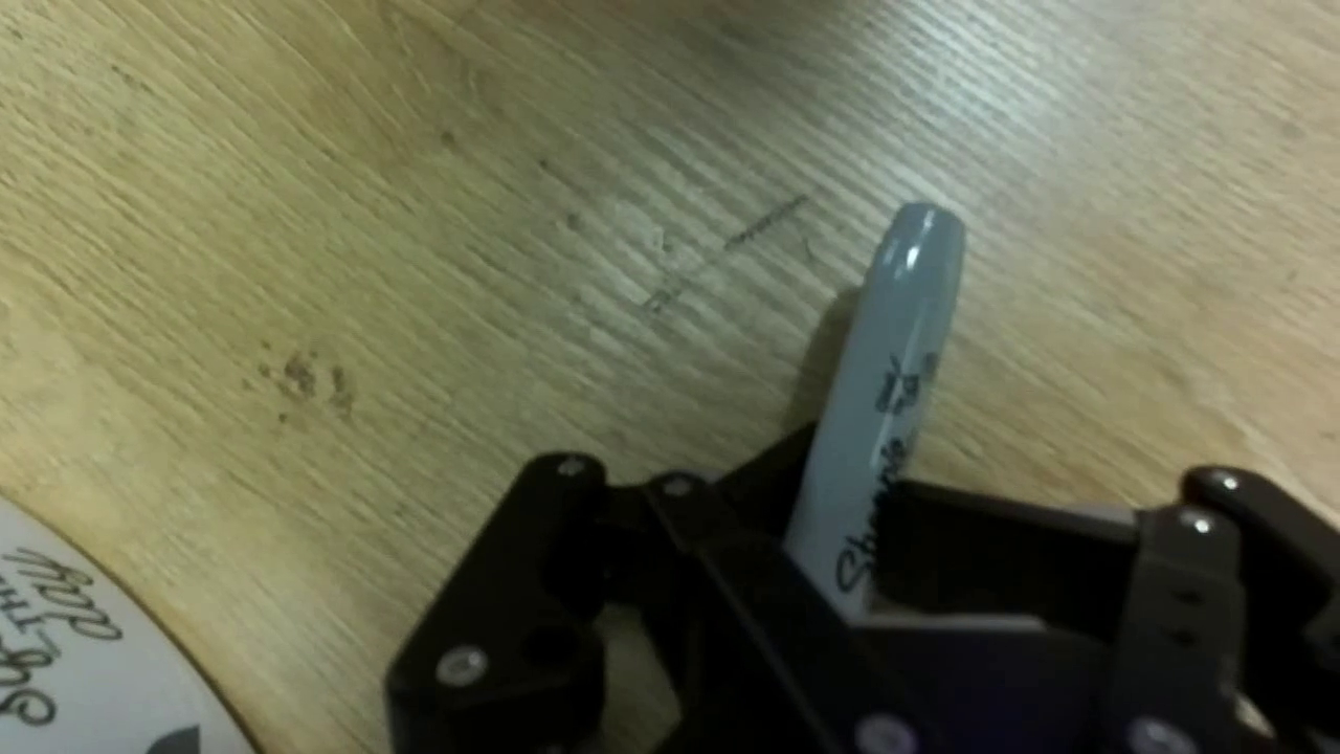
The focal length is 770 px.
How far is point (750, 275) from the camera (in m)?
0.17
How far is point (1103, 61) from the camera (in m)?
0.17
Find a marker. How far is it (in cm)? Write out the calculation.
Position in the image: (894, 345)
Endpoints: (828, 394), (919, 419)
Apparent size = sqrt((919 - 828)**2 + (419 - 394)**2) = 94 px
Actual size ~ 1.7 cm
Distance = focal length * actual size / apparent size = 770 * 1.7 / 94 = 13.9 cm
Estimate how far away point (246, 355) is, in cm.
16.5
